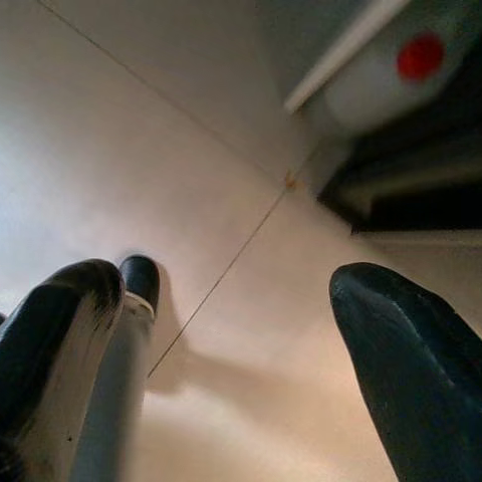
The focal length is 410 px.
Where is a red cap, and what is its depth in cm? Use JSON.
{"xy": [421, 55], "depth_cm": 43.9}
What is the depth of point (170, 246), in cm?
66.1
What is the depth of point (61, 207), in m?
0.64
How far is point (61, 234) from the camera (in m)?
0.64
